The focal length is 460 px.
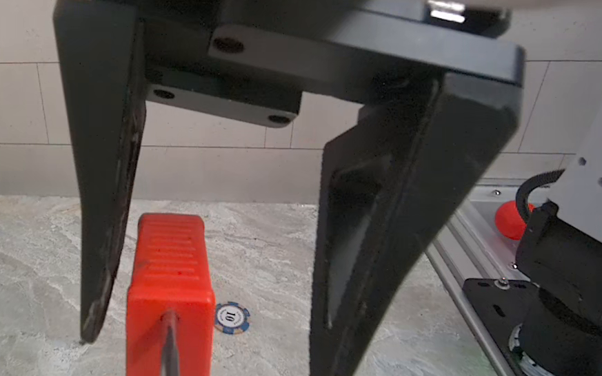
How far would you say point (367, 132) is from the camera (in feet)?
0.466

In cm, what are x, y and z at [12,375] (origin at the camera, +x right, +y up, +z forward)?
(-26.0, -16.4, 37.4)

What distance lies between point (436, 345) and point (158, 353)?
0.444 metres

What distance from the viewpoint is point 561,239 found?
421 mm

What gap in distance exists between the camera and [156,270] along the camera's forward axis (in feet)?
0.366

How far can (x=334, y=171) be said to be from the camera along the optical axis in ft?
0.517

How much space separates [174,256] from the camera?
118 mm

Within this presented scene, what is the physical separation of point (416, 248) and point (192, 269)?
53 millimetres

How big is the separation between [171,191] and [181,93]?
1.957ft

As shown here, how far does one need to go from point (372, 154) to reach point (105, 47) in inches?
2.95

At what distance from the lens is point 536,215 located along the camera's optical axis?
16.78 inches

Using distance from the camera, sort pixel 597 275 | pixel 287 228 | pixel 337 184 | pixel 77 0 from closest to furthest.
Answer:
pixel 77 0, pixel 337 184, pixel 597 275, pixel 287 228

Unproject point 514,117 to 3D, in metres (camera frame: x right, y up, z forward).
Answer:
(0.043, 0.014, 0.118)

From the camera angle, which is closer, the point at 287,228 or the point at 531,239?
the point at 531,239

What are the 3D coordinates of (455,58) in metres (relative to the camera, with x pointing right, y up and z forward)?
(0.031, 0.027, 0.116)

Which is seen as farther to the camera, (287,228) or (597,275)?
(287,228)

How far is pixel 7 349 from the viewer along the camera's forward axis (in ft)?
1.296

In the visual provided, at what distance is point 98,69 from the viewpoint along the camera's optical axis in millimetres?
94

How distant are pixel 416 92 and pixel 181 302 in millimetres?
72

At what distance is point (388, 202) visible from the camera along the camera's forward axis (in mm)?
120

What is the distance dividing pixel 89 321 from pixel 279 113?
0.279ft

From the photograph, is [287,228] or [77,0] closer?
[77,0]

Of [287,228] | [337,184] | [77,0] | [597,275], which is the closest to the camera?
[77,0]
